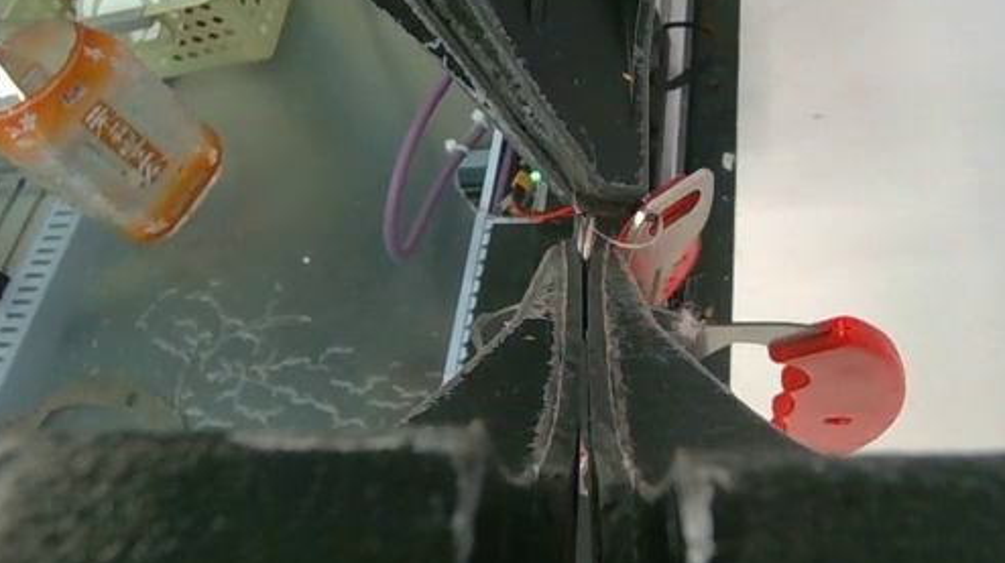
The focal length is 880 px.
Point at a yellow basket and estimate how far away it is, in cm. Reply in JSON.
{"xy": [218, 25], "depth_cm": 67.2}
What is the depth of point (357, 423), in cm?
50.5
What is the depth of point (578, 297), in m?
0.12
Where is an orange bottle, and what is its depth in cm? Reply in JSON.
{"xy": [76, 112], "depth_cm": 53.2}
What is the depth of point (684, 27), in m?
0.59
